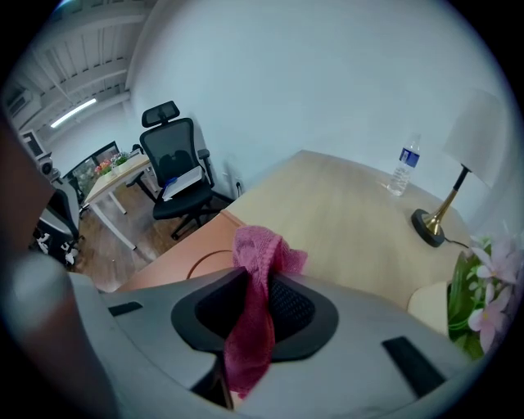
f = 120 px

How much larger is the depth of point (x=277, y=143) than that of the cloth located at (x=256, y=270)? 61.0 cm
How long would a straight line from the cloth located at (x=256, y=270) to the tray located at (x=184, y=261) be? 10.0 cm
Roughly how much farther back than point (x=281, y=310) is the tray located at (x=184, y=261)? 5.7 cm
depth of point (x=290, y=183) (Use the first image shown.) 37.6 cm
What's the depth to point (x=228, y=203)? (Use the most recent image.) 144.9 cm
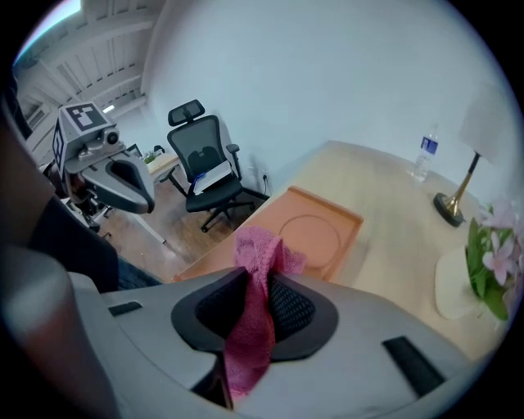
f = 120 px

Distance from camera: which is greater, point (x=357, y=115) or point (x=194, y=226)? point (x=194, y=226)
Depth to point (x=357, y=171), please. 35.3 cm
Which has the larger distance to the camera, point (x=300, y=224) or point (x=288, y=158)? point (x=288, y=158)
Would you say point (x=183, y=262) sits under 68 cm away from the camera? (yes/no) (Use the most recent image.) no
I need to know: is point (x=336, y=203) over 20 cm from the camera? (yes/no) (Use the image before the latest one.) yes
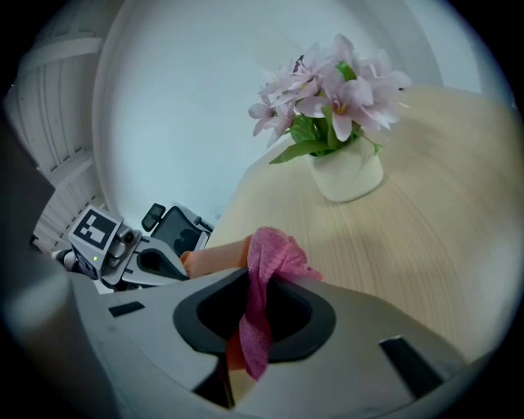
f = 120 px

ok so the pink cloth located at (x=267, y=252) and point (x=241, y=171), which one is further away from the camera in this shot point (x=241, y=171)
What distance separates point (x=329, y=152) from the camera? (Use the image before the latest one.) 48.5 cm
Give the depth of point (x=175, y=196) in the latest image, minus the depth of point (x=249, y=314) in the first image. 118.2 cm
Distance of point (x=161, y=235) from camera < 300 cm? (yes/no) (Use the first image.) yes
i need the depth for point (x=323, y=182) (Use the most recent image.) 16.7 cm
